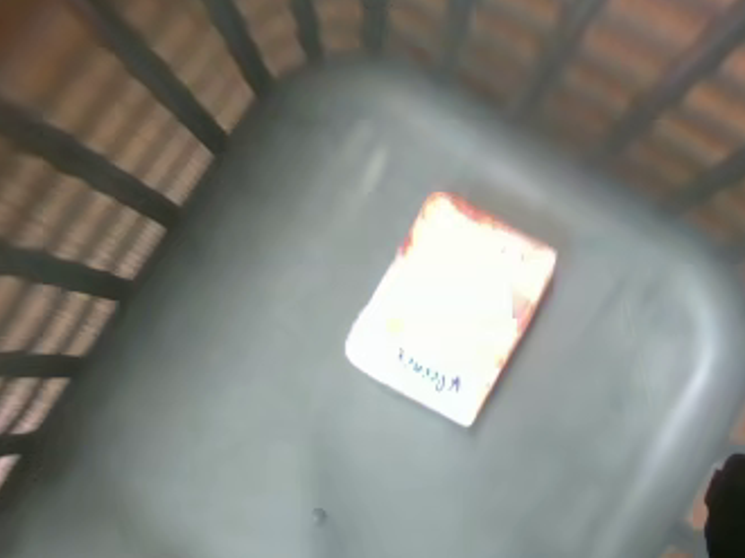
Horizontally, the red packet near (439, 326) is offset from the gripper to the right.
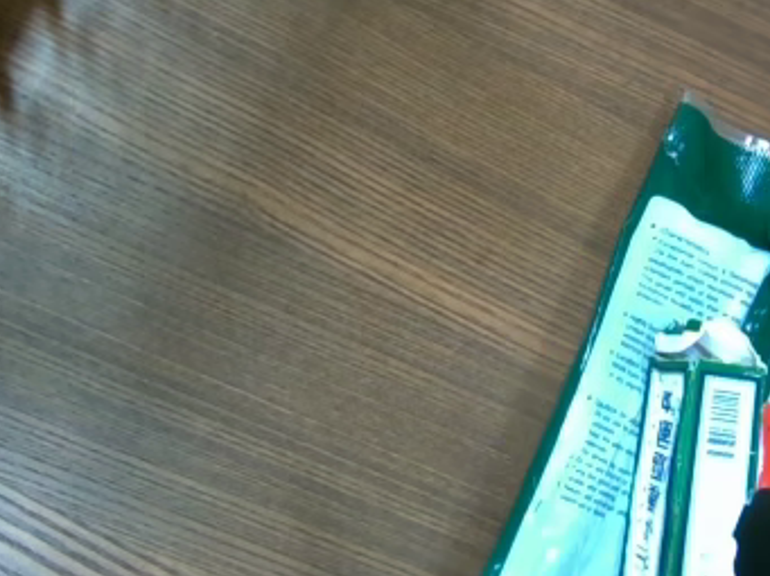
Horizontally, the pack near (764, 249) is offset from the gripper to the right.
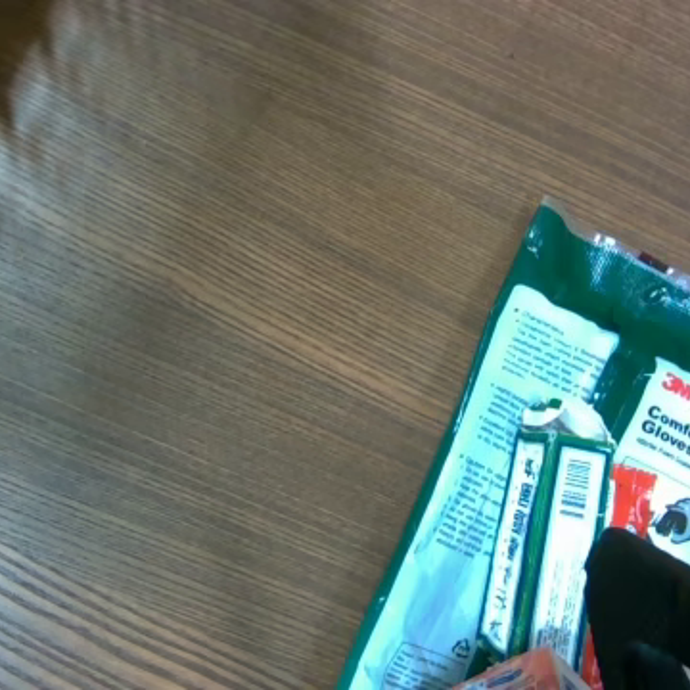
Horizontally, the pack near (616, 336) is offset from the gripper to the right.
